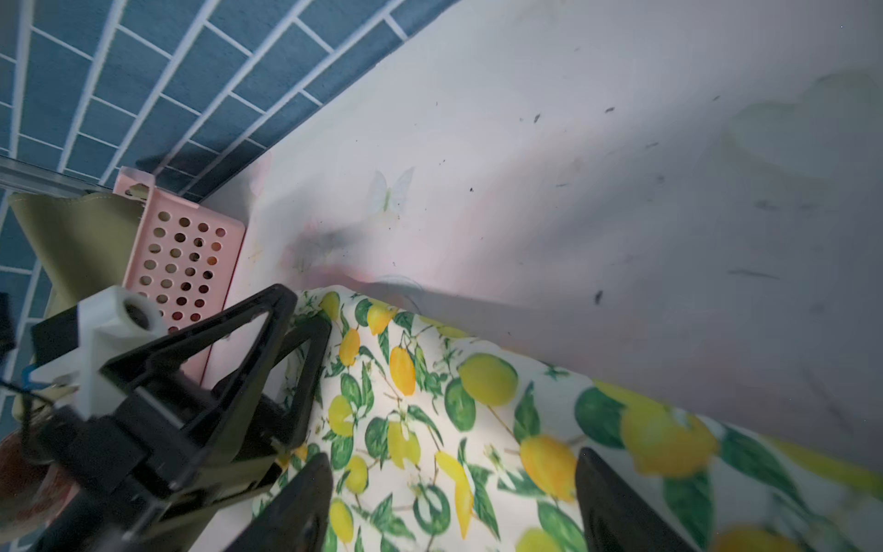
Prompt: is the robot hand on the right or left of the pink perforated basket at 186,258 in this shot?
Response: Right

Prompt: Looking across the image horizontally, which side of the olive green skirt at 82,238 are the gripper fingers on?
Response: Right

